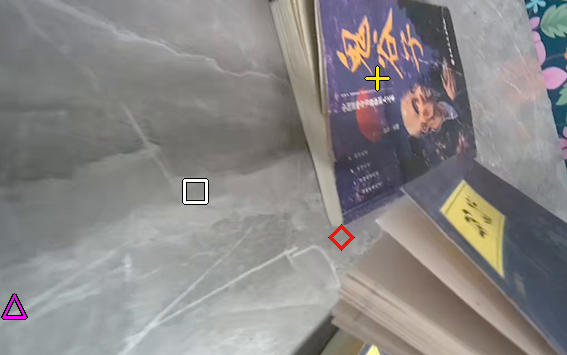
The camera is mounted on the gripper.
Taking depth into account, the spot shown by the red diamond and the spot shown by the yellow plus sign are 11.4 cm apart.
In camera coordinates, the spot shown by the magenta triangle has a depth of 16.5 cm.
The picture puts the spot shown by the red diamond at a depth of 26.1 cm.
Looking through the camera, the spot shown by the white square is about 21.0 cm away.
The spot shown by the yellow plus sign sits 27.4 cm from the camera.
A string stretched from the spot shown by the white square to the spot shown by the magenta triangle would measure 8.2 cm.
